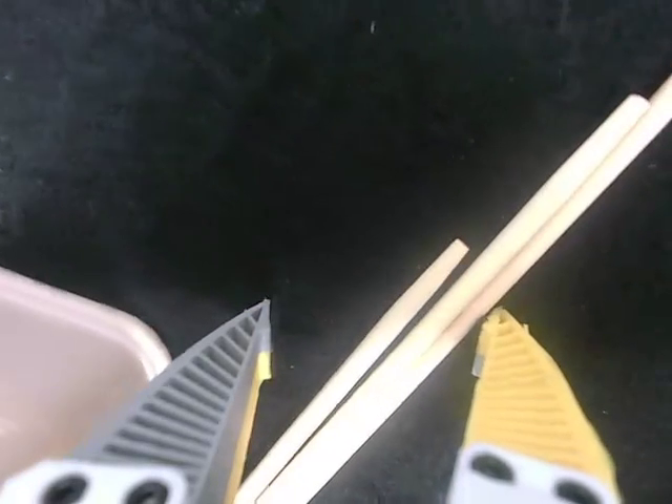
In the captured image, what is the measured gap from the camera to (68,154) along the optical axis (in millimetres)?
123

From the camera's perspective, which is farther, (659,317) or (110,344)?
(110,344)

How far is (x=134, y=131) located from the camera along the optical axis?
119 mm

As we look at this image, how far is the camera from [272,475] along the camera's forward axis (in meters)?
0.142

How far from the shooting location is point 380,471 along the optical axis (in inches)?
5.37

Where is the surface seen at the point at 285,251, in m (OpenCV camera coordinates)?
(-0.010, 0.002, 0.123)

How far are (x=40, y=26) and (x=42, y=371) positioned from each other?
94mm

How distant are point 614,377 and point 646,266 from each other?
0.097 feet

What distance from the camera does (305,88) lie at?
111 millimetres

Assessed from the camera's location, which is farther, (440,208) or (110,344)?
(110,344)

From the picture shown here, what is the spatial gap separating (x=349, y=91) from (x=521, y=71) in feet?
0.122

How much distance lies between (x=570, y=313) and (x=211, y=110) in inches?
3.92

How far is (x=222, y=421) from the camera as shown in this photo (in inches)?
3.48

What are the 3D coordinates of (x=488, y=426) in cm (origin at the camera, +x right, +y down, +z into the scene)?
(3.0, 3.2, 8.6)

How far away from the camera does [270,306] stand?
12.7cm

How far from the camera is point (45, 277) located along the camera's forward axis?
0.134m

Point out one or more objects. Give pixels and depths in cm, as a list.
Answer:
- black cloth (211, 126): 11.6 cm
